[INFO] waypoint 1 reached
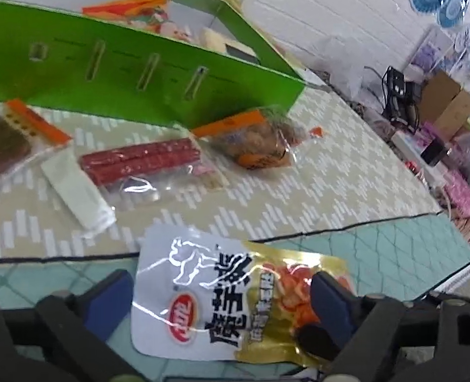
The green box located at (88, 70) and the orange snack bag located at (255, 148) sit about 0.12 m from each other.
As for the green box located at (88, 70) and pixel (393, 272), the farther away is pixel (393, 272).
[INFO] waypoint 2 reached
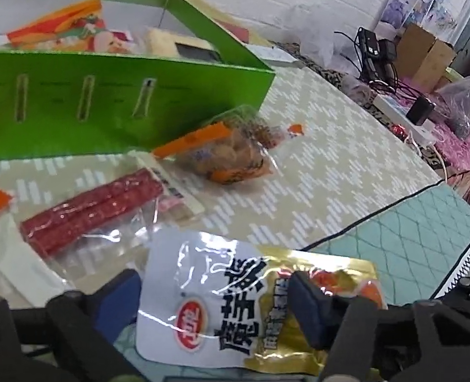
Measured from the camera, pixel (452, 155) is 0.85 m away.
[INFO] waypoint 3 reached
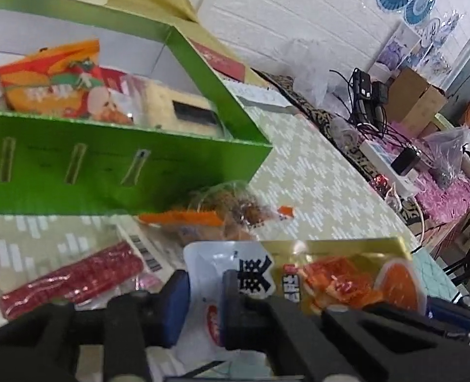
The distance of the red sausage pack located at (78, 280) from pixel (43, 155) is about 0.06 m.
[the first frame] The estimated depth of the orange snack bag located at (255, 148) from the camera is 0.25 m.
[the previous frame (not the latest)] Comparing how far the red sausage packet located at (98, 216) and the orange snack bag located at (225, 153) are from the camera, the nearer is the red sausage packet.
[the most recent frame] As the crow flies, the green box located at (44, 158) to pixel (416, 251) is 0.42 m.
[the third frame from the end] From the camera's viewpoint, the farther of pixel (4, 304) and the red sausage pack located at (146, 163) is the red sausage pack located at (146, 163).
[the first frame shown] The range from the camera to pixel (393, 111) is 1.10 m.
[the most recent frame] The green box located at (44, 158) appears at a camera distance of 0.16 m.
